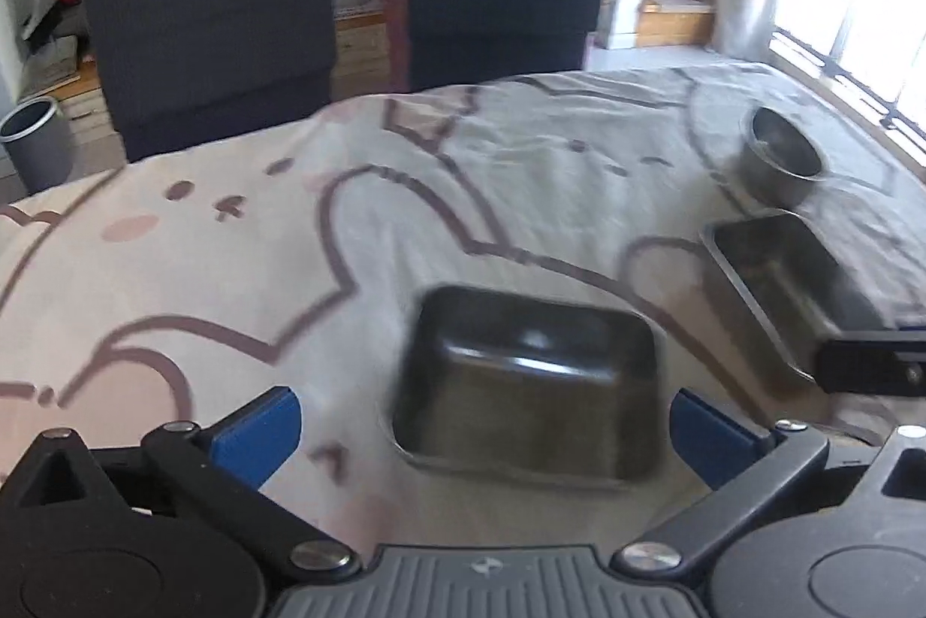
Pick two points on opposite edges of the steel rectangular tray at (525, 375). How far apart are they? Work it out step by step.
Actual size: about 10.0 cm
Edge pixels: (518, 481), (546, 300)
Size in pixels = sqrt((546 - 518)^2 + (481 - 300)^2) = 183 px
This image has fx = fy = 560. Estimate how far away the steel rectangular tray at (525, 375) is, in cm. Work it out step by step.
Distance from the camera = focal length * actual size / size in pixels = 560 * 10.0 / 183 = 30.6 cm
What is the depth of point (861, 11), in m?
2.103
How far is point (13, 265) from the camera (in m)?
0.337
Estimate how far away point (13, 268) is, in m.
0.335
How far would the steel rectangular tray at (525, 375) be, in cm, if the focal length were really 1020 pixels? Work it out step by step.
Distance from the camera = focal length * actual size / size in pixels = 1020 * 10.0 / 183 = 55.7 cm
